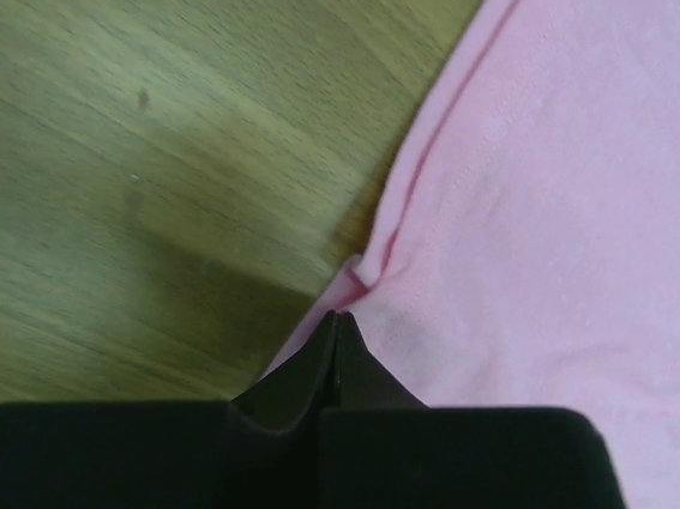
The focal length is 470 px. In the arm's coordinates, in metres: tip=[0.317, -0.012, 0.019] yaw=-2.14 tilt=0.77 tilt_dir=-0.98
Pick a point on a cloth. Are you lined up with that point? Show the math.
Cloth: pixel (548, 262)
Where the gripper would land if lowered straight down: (332, 319)
Gap right in the picture ≈ 0.087 m
Gap up in the picture ≈ 0.013 m
Picture right, in the arm's axes = (cos(yaw), sin(yaw)) = (cos(-2.14), sin(-2.14)) = (-0.539, -0.842)
Picture up, in the arm's axes = (-sin(yaw), cos(yaw)) = (0.842, -0.539)
Move = gap right * picture right + gap up * picture up = 0.087 * (-0.539, -0.842) + 0.013 * (0.842, -0.539) = (-0.036, -0.080) m
Target = tip + move = (0.317, -0.012) + (-0.036, -0.080) = (0.281, -0.092) m
Distance to move = sqrt((-0.036)^2 + (-0.080)^2) = 0.088 m
Lined up (within 0.02 m)? 0.088 >= 0.02, so no
